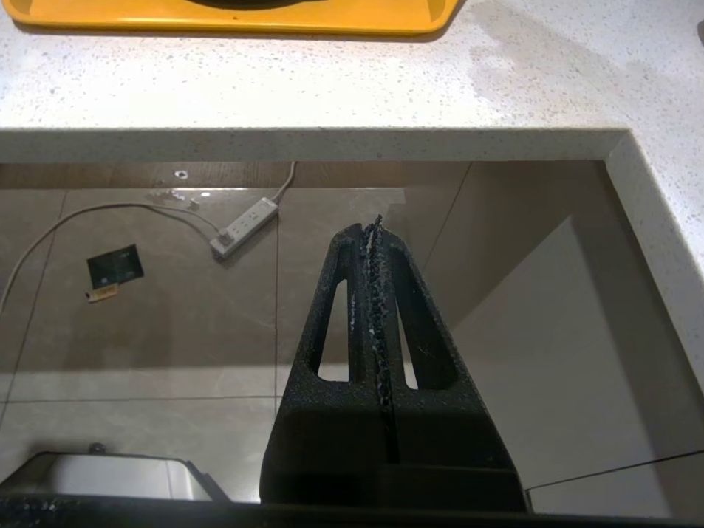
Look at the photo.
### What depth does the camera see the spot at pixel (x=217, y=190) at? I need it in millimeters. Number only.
1349

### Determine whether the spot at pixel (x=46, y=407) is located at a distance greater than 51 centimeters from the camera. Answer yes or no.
yes

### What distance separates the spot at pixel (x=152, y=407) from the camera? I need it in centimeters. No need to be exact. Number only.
104

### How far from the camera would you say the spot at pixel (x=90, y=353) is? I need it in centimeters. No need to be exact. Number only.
108

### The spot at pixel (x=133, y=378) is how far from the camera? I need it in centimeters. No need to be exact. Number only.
106

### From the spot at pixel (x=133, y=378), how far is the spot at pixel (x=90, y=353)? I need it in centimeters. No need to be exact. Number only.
13

